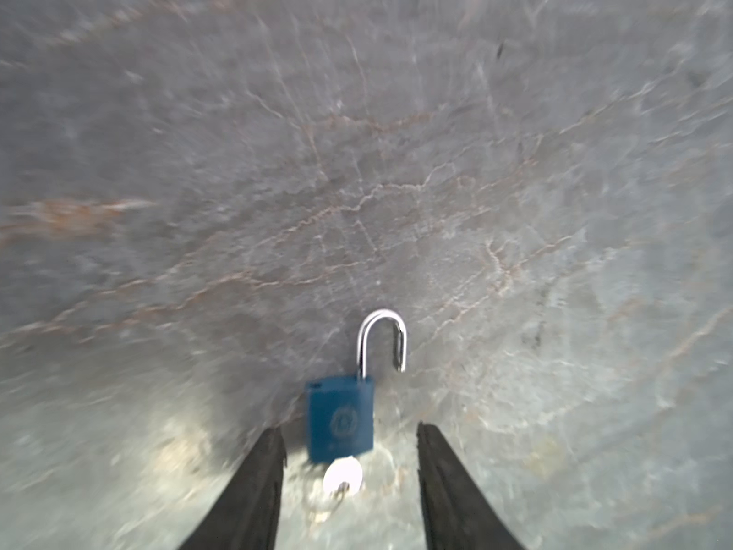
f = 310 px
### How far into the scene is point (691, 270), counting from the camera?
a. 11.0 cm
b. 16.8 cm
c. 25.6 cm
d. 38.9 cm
b.

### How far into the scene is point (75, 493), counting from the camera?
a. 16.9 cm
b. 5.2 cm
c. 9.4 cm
c.

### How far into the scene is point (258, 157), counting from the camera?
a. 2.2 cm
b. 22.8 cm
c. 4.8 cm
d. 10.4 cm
d.

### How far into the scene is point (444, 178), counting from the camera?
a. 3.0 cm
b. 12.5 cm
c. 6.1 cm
b.

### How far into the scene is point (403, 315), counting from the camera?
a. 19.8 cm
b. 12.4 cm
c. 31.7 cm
b.

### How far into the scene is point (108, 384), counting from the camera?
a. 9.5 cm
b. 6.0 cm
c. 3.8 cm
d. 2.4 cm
a.

